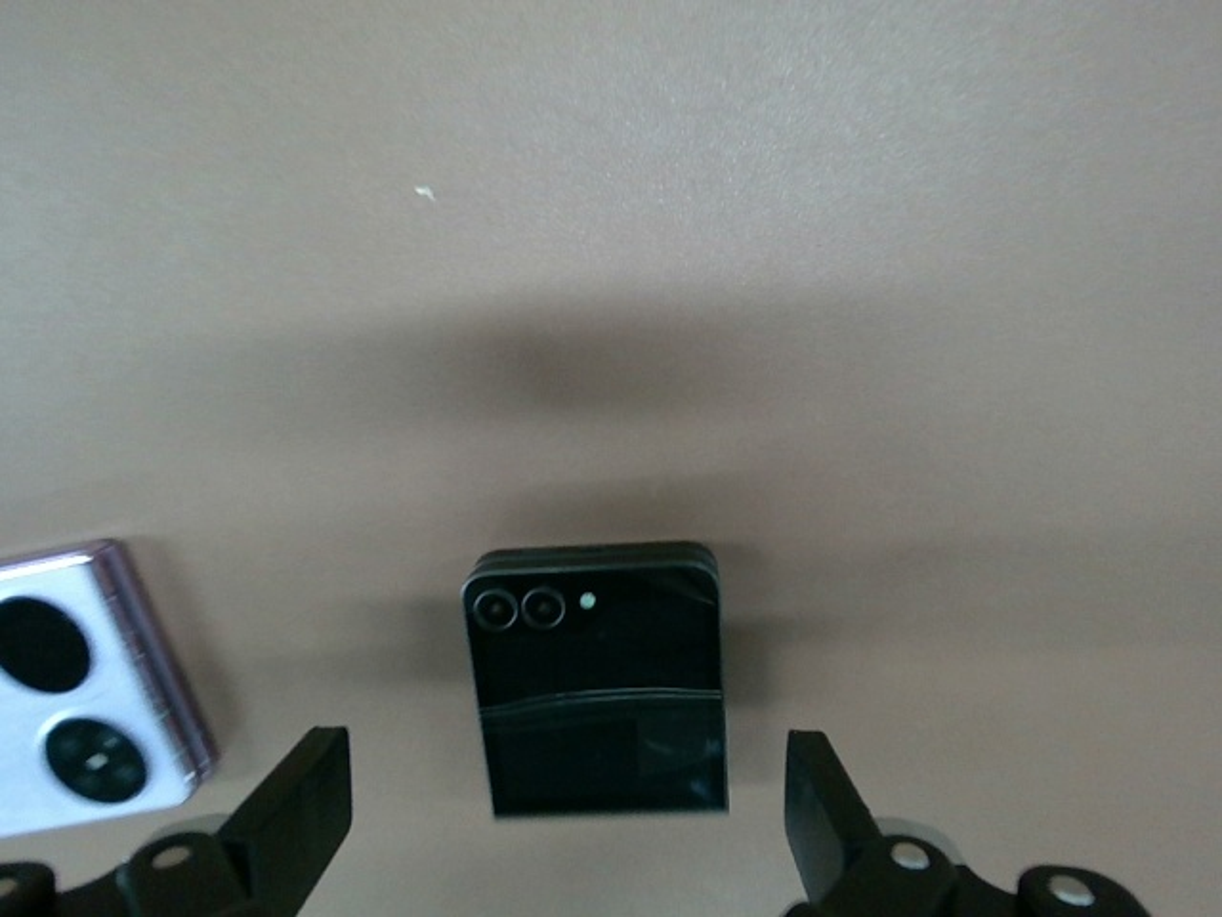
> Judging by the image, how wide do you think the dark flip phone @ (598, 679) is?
about 3 inches
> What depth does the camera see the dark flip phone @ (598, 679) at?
about 8 inches
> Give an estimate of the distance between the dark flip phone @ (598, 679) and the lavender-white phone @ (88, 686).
about 6 inches
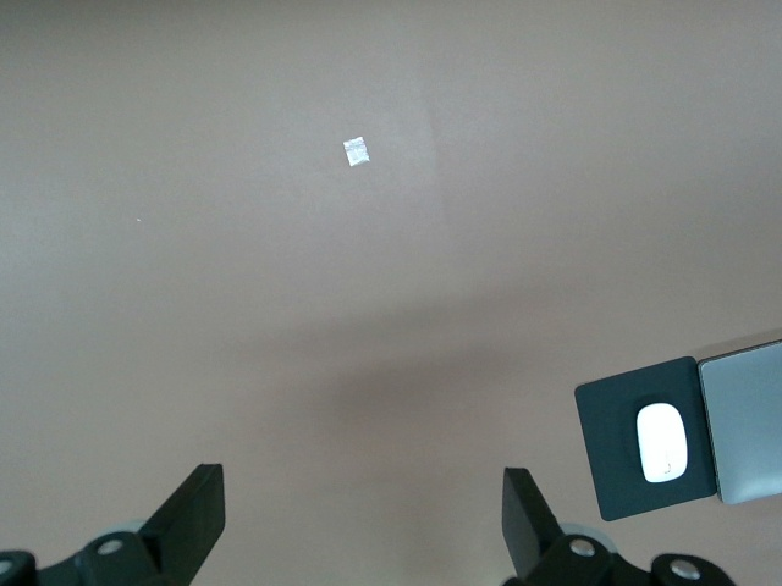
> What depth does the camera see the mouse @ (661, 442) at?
about 25 inches
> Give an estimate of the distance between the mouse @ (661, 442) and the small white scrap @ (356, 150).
about 22 inches
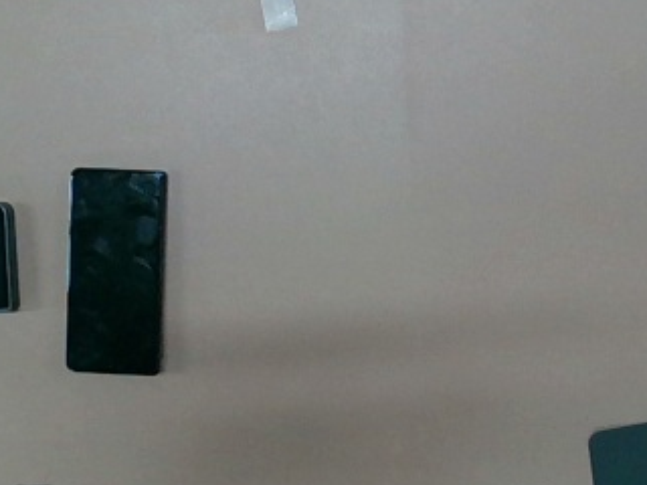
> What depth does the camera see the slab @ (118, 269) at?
about 23 inches
